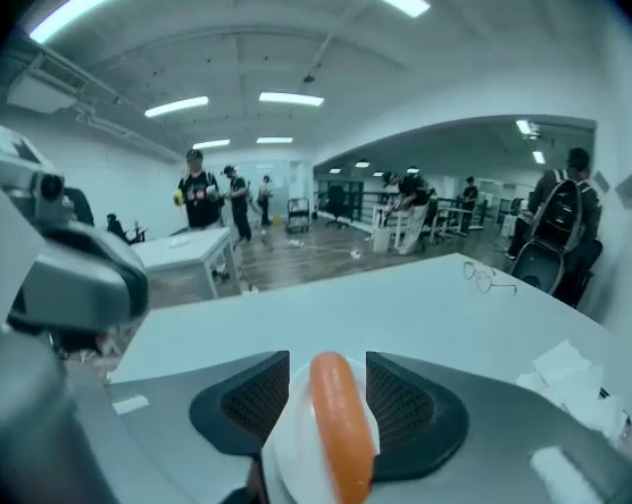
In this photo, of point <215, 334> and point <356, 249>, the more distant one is point <356, 249>.
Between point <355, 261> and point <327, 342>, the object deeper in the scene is point <355, 261>.
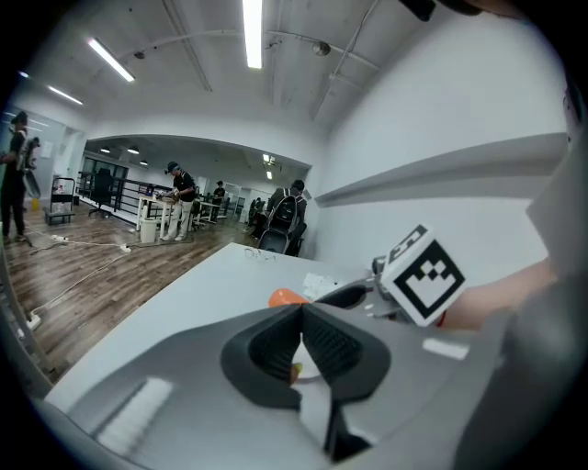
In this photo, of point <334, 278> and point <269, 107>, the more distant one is point <269, 107>.
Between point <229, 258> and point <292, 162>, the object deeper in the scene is point <292, 162>.
